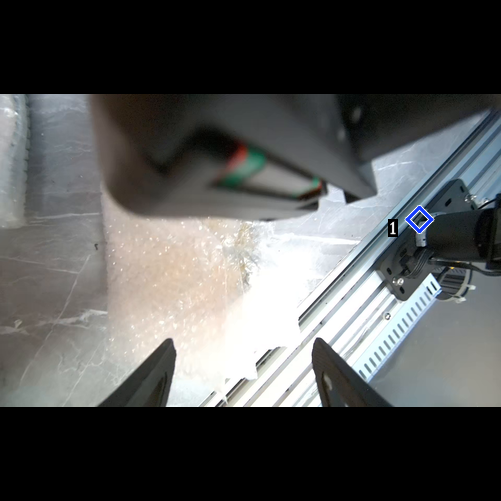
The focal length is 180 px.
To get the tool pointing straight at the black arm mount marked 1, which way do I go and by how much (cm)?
26.4 cm to the right; 0.4 cm up.
